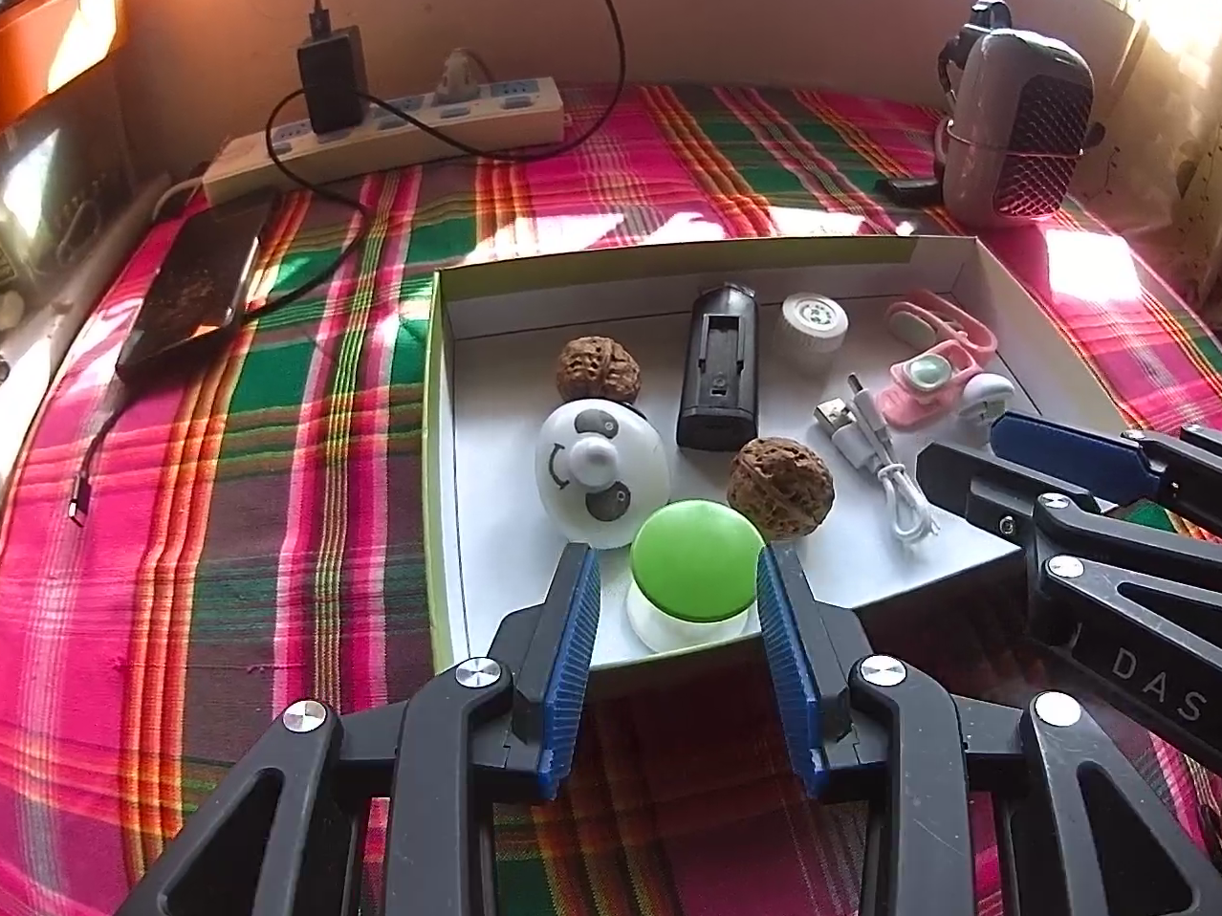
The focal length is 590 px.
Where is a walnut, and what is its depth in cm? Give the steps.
Pixel: (779, 482)
Opposite edges: (741, 450), (821, 522)
Size in pixels = √((821 - 741)² + (522 - 450)²) = 108 px
True size ≈ 3.2 cm
Depth = focal length × true size / size in pixels = 590 × 3.2 / 108 = 17.5 cm
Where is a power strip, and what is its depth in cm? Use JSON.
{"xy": [524, 110], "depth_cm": 33.2}
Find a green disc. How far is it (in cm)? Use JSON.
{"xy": [694, 555], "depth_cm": 13.8}
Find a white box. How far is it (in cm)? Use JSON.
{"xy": [503, 322], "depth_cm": 22.0}
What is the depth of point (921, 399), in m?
0.20
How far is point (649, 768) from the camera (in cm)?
13.1
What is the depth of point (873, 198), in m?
0.34
